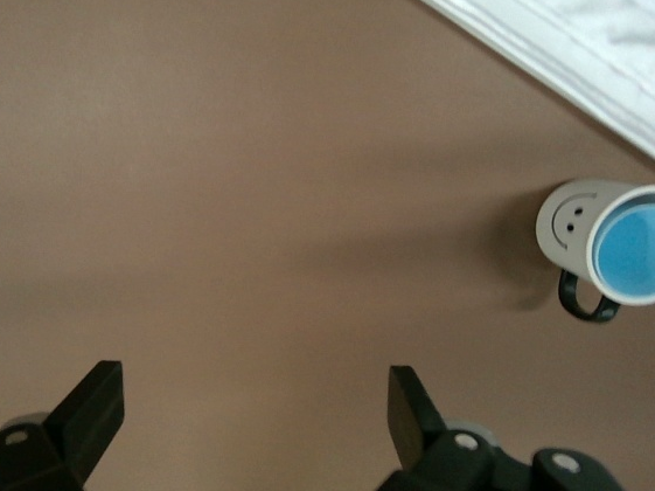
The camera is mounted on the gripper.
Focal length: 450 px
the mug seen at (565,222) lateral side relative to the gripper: right
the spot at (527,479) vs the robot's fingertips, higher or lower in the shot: lower
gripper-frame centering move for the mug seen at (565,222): right: 11.0 in, up: 1.2 in
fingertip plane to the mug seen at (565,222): 10.7 in
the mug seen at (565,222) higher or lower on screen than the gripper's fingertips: higher
